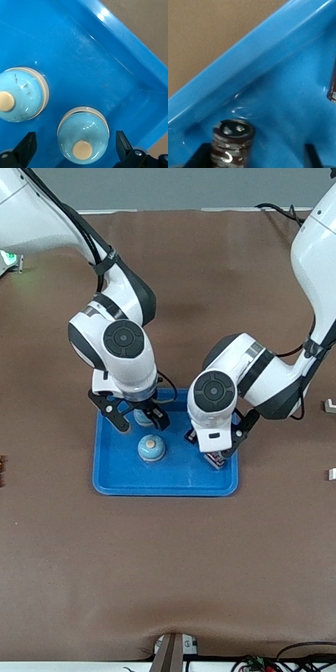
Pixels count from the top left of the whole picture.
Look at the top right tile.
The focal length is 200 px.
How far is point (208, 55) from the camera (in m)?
0.147
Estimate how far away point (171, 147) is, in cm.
15.5
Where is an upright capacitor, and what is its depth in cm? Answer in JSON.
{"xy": [231, 163], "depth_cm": 13.1}
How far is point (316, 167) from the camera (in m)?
0.121
